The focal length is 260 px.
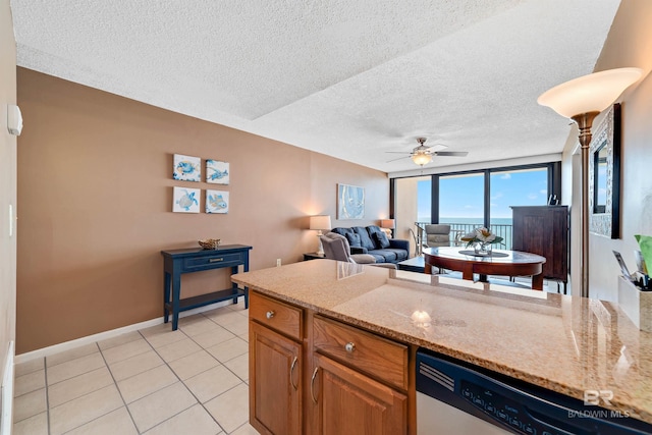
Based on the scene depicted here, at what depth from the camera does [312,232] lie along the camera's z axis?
4.89 m

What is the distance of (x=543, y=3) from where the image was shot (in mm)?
1468

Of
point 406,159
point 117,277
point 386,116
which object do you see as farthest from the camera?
point 406,159

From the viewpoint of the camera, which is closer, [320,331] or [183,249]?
[320,331]

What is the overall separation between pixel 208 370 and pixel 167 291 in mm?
1202

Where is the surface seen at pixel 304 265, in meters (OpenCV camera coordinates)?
(-0.15, 0.33, 1.82)

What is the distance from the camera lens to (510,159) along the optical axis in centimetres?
538

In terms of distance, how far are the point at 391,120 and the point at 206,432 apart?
134 inches

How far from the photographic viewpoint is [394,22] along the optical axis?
1.45 metres

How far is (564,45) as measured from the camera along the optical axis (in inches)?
71.6

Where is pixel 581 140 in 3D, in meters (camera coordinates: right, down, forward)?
(1.11, -0.34, 1.14)

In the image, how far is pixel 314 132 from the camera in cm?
385

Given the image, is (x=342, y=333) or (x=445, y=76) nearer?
(x=342, y=333)

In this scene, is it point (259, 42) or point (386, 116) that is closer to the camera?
point (259, 42)

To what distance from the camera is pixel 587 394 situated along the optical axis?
19.9 inches

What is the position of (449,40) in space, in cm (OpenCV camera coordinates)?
(84, -121, 178)

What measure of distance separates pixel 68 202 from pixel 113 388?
1.67m

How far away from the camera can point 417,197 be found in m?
7.42

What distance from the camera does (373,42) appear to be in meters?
1.60

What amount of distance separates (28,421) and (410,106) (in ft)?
12.6

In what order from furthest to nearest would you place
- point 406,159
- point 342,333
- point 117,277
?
point 406,159
point 117,277
point 342,333

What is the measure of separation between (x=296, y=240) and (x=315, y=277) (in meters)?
3.14

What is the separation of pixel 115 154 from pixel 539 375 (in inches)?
136
